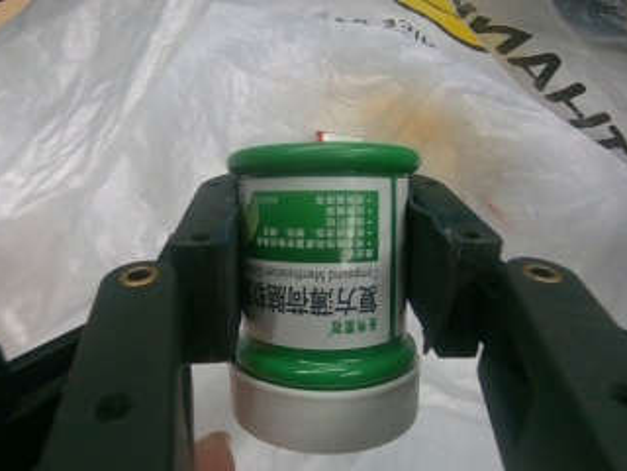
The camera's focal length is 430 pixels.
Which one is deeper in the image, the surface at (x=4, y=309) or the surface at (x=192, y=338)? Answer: The surface at (x=4, y=309)
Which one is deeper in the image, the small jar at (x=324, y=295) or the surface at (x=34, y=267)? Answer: The surface at (x=34, y=267)
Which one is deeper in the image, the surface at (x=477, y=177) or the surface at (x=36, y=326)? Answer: The surface at (x=477, y=177)
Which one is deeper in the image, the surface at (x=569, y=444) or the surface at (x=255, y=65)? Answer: The surface at (x=255, y=65)
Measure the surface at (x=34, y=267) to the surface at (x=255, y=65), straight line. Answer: 216 mm
